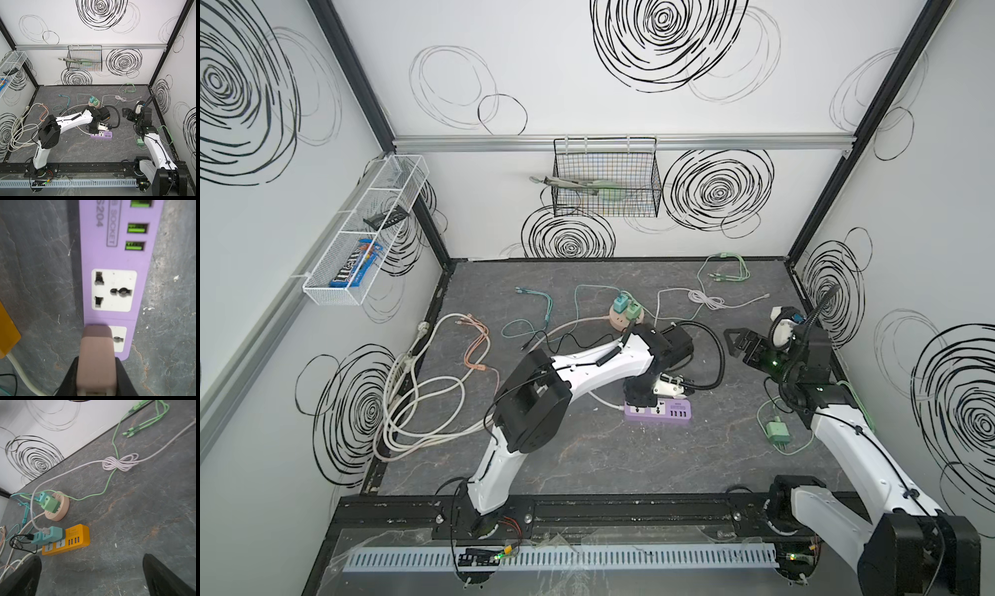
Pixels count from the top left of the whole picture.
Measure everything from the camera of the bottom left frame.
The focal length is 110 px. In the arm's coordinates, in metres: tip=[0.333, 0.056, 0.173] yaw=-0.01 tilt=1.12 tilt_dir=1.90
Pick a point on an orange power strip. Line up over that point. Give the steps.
Orange power strip: at (72, 539)
Going straight down, the gripper lands at: (138, 563)
Error right in the picture ≈ -0.147 m
Error up in the picture ≈ 0.055 m
Picture right, in the arm's axes = (cos(yaw), sin(yaw)) = (cos(-0.01), sin(-0.01)) = (1.000, -0.010)
Picture up, in the arm's axes = (-sin(yaw), cos(yaw)) = (0.010, 1.000)
Move = error right · picture right + error up · picture up = -0.147 · (1.000, -0.010) + 0.055 · (0.010, 1.000) = (-0.146, 0.056) m
Goal = tip + move = (0.333, 0.056) + (-0.146, 0.056) = (0.187, 0.112) m
Length of the move = √((-0.146)² + 0.056²) = 0.156 m
Lined up before the move (within 0.02 m)? 0.156 ≥ 0.02, so no
